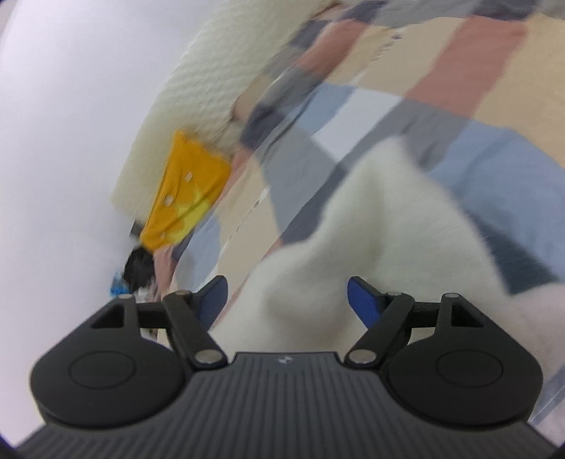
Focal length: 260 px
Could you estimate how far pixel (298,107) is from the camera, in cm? 77.2 cm.
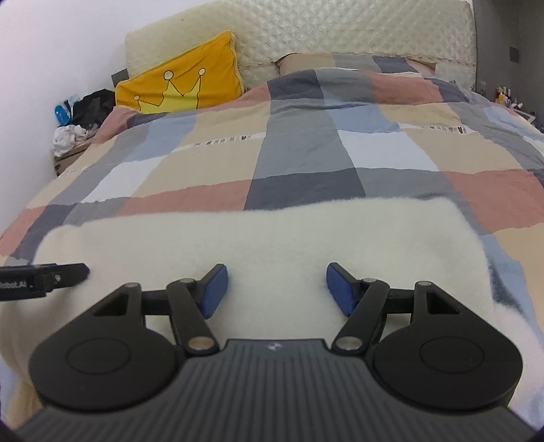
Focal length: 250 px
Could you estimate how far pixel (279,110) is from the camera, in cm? 70.0 cm.
